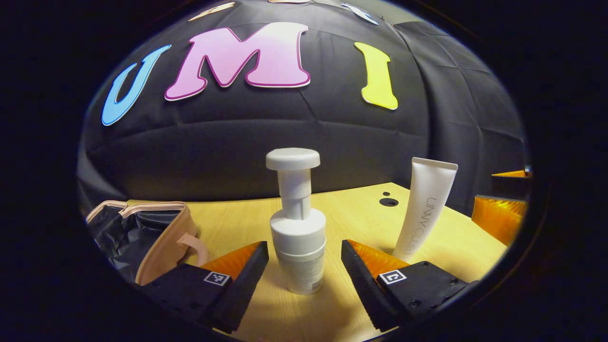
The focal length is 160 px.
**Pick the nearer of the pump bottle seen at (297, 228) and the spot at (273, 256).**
The pump bottle seen at (297, 228)

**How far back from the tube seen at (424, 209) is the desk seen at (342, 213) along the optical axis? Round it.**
22 centimetres

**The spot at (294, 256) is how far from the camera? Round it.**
10 centimetres

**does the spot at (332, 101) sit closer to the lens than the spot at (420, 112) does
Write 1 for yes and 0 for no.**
1

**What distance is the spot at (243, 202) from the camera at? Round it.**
41 centimetres

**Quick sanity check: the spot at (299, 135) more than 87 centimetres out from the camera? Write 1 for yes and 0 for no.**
0

